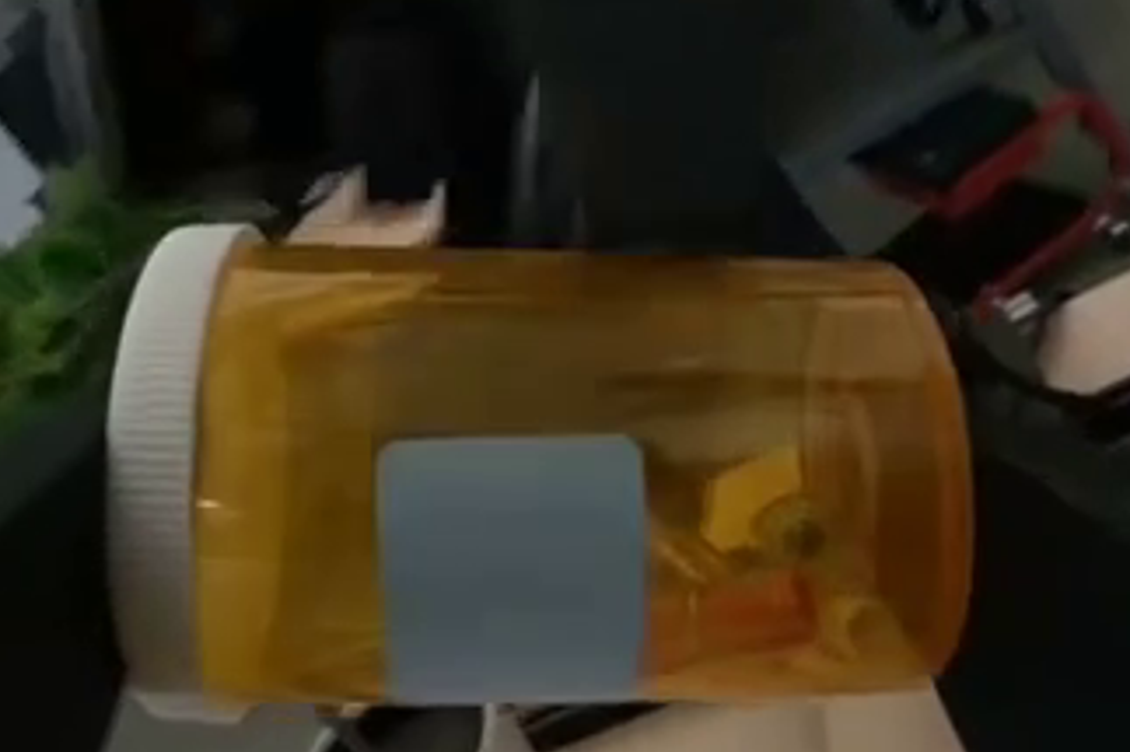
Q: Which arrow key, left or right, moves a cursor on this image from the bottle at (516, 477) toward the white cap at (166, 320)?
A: left
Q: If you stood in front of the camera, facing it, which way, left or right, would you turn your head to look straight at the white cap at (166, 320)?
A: right
